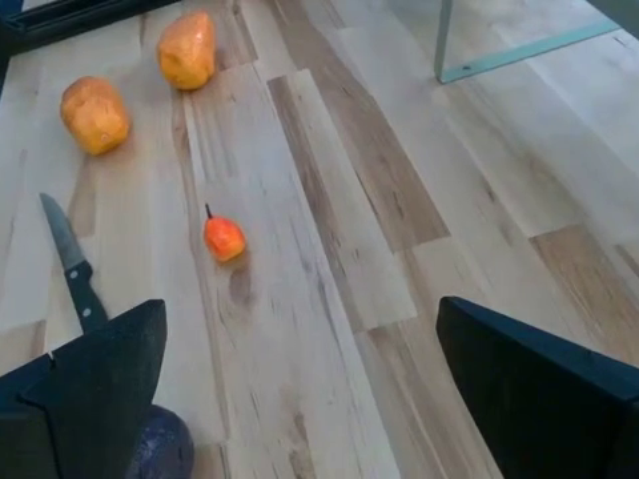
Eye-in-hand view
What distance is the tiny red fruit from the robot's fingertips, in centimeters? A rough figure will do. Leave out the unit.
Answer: 21
